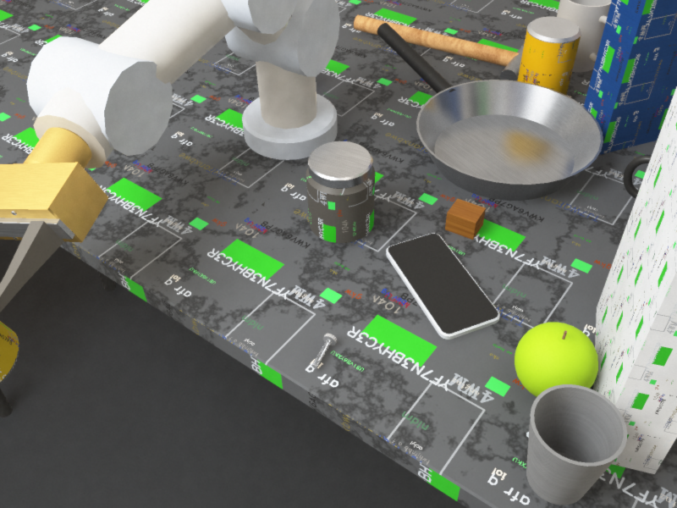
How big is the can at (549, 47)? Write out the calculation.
Actual size ≈ 9.7 cm
Opposite edges: (540, 85), (557, 17)
Apparent size = sqrt((557 - 540)^2 + (85 - 17)^2) = 70 px
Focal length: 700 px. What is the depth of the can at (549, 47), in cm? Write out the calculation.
Distance from the camera = focal length * actual size / apparent size = 700 * 9.7 / 70 = 97.0 cm
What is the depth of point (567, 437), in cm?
61.2
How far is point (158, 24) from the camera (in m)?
0.718
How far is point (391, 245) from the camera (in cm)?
82.7
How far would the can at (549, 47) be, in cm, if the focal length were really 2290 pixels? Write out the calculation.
Distance from the camera = focal length * actual size / apparent size = 2290 * 9.7 / 70 = 317.3 cm
